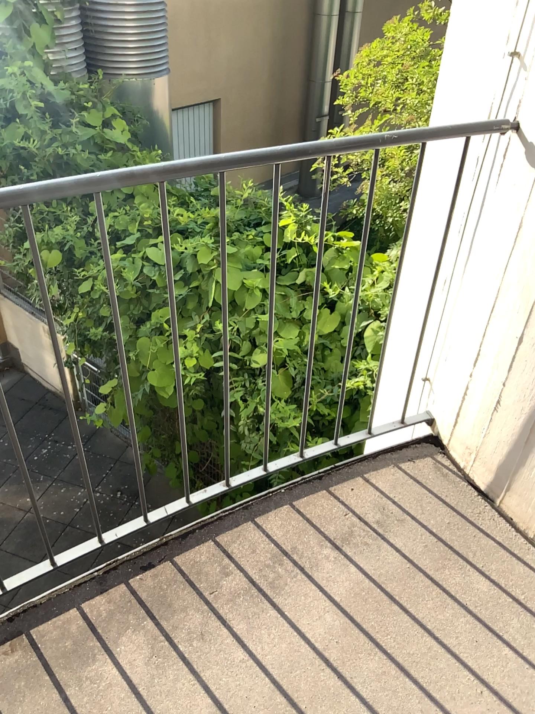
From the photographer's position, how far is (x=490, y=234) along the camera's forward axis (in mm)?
1604

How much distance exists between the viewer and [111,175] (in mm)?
1064

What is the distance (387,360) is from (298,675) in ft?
4.15

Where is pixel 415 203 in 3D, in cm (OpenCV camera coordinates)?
(51, -52, 206)

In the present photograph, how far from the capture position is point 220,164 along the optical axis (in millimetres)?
1176

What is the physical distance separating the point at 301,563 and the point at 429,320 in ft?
2.96

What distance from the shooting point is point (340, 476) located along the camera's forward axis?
1858 mm

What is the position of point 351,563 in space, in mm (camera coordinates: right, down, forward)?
(225, 569, 1627)

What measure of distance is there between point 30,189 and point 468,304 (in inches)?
48.4

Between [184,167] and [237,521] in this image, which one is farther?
[237,521]

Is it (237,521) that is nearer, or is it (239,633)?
(239,633)

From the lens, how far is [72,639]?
1424mm

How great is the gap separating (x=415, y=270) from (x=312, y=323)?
1.33 ft

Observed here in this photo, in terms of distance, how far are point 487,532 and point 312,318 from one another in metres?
0.89

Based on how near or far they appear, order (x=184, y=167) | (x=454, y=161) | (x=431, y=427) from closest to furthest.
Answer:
(x=184, y=167) → (x=454, y=161) → (x=431, y=427)

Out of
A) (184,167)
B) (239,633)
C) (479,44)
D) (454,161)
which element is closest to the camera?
(184,167)

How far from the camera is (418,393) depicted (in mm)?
2145

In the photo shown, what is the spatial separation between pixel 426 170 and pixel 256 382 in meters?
2.32

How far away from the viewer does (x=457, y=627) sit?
1.50 meters

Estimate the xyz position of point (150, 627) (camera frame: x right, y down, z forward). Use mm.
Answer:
(-289, 667, 1459)

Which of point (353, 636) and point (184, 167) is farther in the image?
point (353, 636)

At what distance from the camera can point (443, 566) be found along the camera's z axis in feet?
5.36

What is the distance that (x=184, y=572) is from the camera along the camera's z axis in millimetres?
1581
